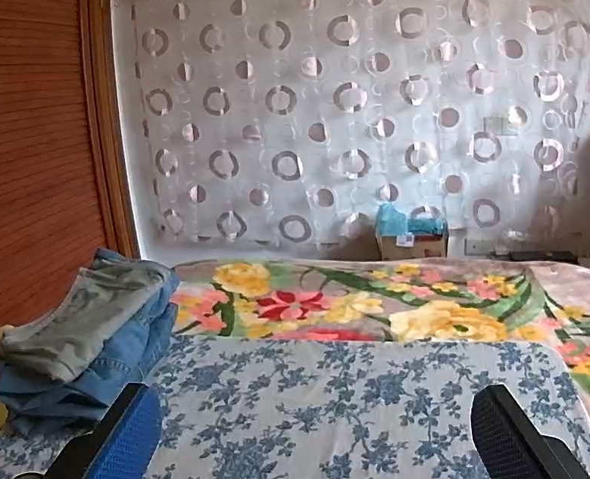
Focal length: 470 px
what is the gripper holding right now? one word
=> nothing
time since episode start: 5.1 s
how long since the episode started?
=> It has been 5.1 s since the episode started.
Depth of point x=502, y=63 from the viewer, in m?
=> 1.9 meters
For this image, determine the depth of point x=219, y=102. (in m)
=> 2.2 meters
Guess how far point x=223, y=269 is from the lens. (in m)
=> 1.6 meters
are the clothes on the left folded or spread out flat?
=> folded in a pile
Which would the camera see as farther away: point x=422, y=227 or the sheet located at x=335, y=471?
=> point x=422, y=227
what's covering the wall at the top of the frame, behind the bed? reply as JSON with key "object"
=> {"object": "curtain"}
